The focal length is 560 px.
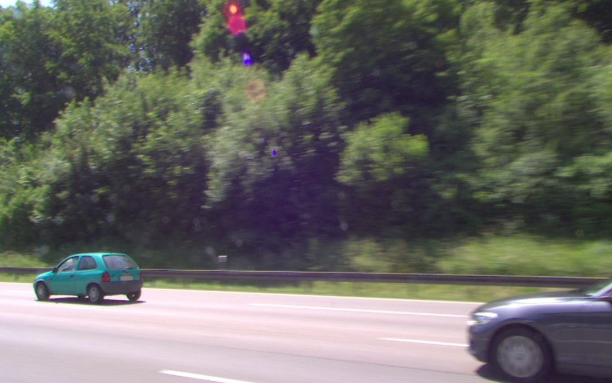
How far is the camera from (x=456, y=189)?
23.6 m

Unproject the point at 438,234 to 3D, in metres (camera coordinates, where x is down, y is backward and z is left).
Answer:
(1.72, -23.19, -5.49)

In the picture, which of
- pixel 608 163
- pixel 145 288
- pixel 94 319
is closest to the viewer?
pixel 94 319

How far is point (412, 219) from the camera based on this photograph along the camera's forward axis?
24.1 metres

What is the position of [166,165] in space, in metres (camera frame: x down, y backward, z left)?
(-1.37, -30.39, 7.60)

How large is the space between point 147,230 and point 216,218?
16.7 feet

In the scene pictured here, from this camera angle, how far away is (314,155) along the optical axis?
2540 centimetres

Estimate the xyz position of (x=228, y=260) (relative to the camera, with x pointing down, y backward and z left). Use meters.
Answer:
(3.26, -27.04, 3.82)

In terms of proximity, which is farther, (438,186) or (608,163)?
(438,186)

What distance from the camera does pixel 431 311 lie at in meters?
13.7

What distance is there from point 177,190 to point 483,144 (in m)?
15.7

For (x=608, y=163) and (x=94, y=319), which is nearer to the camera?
(x=94, y=319)

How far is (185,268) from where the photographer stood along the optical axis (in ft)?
89.5

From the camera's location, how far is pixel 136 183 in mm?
31424

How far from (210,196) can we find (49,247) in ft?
47.7

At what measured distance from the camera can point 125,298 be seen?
14858 millimetres

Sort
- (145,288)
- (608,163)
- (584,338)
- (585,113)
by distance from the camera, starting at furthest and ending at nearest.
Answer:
(585,113) → (608,163) → (145,288) → (584,338)

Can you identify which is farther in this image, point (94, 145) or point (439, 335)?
point (94, 145)

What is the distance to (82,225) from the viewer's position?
112 ft

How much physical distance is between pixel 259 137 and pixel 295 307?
1551cm

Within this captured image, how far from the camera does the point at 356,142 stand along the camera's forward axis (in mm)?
24889

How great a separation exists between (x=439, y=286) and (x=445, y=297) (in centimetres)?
205

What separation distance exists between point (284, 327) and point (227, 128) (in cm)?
1992
